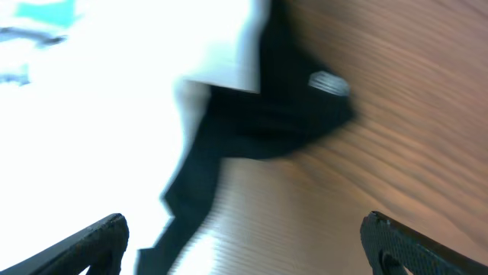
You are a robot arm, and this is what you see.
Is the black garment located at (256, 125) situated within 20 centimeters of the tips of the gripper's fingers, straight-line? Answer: Yes
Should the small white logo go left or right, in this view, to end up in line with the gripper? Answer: left
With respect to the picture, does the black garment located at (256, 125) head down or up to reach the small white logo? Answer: up
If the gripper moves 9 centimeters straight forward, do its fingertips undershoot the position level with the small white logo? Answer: Yes
